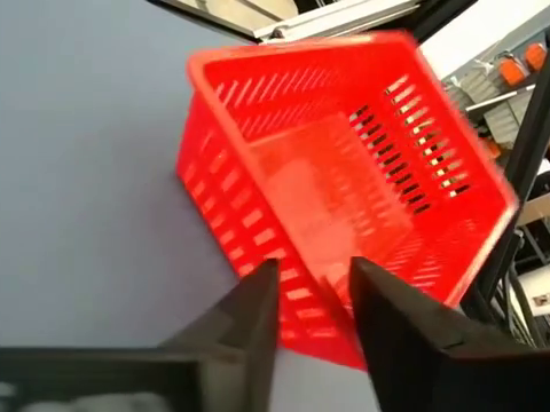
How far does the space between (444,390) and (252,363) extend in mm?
30

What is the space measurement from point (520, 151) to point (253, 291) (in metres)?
0.321

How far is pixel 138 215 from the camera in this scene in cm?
11.9

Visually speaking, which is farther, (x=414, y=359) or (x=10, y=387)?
(x=414, y=359)

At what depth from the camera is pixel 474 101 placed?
1919 millimetres

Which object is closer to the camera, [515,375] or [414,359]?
[515,375]

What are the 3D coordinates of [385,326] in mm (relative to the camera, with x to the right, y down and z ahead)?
(23, 26, 78)

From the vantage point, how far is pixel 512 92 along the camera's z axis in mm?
1802

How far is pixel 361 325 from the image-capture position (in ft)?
0.306

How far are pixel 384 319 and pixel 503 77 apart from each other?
2165 millimetres

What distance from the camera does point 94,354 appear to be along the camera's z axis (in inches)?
1.37

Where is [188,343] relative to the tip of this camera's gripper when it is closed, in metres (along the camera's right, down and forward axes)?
(-0.025, 0.003, -0.051)

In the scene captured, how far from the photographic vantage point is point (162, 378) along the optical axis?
0.115ft

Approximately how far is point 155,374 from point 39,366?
11mm

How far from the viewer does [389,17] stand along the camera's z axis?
0.930 feet

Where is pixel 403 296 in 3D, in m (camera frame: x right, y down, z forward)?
(0.027, 0.019, 0.077)

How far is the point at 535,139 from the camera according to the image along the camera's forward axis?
0.999 feet

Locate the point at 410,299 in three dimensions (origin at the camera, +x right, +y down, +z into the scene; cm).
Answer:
(2.8, 1.9, 7.6)

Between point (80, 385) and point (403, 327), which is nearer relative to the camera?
point (80, 385)

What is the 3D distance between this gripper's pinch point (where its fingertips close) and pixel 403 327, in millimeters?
42

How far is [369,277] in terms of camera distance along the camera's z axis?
0.293 ft
